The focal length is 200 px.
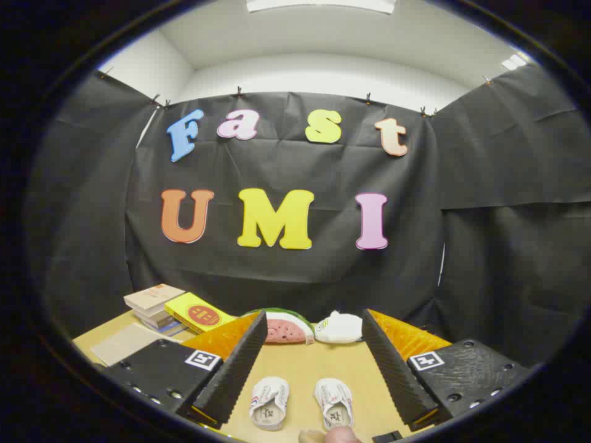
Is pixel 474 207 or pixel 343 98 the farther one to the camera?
pixel 343 98

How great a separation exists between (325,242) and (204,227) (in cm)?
59.6

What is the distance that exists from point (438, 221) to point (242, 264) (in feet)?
3.516

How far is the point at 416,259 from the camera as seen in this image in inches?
34.70

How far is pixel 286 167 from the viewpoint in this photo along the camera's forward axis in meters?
0.929

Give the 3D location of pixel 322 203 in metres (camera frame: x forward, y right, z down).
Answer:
(0.914, 0.126, -0.094)

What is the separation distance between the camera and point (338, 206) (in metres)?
0.912

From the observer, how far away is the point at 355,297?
2.870ft

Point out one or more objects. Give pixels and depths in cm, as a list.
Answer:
- table [304,369]: 42.3 cm
- watermelon toy [286,328]: 58.4 cm

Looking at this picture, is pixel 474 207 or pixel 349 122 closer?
pixel 474 207

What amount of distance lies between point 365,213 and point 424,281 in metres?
0.561

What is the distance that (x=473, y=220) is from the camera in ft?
2.223

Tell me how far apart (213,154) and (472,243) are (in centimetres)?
143.4

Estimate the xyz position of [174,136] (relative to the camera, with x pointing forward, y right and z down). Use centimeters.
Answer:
(95.1, -78.2, -59.9)

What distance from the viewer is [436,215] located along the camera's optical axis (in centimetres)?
90.0

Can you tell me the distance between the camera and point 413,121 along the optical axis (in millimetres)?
955

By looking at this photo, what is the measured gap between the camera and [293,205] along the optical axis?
0.916 meters
